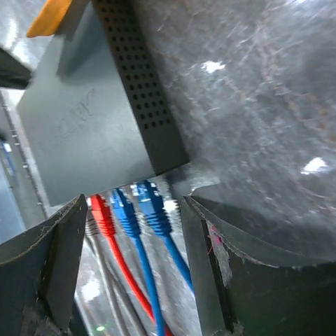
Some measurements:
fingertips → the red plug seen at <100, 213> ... 6 cm.
